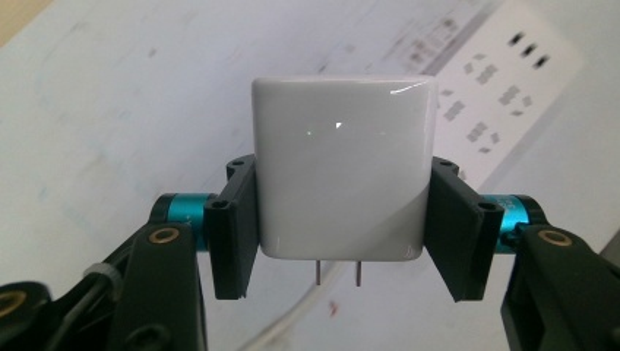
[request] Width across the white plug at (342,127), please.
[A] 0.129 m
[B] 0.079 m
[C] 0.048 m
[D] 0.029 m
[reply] C
